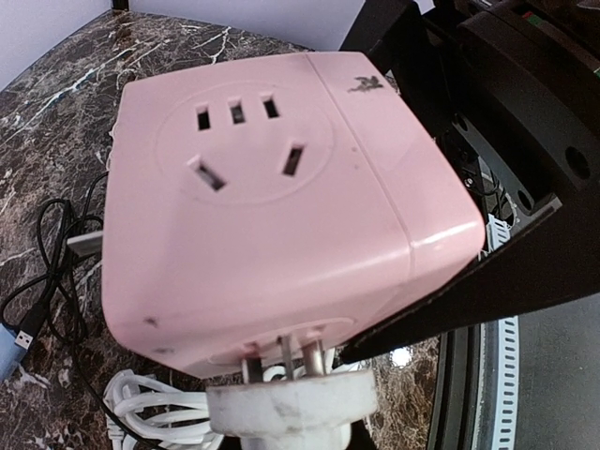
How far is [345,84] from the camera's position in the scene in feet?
0.20

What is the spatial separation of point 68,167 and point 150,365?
0.24m

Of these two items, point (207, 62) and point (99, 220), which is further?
point (207, 62)

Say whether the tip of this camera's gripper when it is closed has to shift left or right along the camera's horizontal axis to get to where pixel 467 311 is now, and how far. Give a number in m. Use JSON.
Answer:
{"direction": "right", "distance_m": 0.032}

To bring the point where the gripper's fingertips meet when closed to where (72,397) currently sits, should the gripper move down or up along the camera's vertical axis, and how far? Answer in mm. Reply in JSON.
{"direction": "down", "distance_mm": 88}

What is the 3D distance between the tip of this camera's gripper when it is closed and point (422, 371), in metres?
0.24

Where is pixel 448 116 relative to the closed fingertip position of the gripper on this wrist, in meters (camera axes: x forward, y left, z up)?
(0.017, -0.058, 0.096)

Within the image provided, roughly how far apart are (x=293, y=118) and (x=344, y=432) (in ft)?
0.19

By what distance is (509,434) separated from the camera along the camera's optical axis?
0.25 metres

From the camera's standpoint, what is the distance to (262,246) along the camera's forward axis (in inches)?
1.63

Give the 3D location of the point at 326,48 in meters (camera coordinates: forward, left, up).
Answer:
(0.572, -0.069, 0.354)

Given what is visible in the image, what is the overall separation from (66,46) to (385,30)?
627mm

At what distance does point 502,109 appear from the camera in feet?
0.26

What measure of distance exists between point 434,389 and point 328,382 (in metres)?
0.29

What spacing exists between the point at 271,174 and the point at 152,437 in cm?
20.0

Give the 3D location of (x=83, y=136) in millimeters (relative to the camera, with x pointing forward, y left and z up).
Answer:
(333, 259, 112)

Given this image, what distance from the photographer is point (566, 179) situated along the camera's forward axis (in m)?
0.07

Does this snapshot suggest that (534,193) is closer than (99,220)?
Yes

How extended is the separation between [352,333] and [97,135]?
15.58 inches

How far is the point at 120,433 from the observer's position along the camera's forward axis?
0.583 ft

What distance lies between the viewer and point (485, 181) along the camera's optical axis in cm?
43.9

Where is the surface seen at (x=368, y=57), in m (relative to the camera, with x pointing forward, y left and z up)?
(0.080, -0.022, 0.047)

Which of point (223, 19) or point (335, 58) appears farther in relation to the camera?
point (223, 19)

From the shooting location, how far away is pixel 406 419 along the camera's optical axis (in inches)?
9.76

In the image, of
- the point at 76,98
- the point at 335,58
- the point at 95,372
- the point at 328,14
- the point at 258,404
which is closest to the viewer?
the point at 258,404

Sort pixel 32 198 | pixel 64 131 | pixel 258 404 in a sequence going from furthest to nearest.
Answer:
pixel 64 131 → pixel 32 198 → pixel 258 404

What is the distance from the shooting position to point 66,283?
245 millimetres
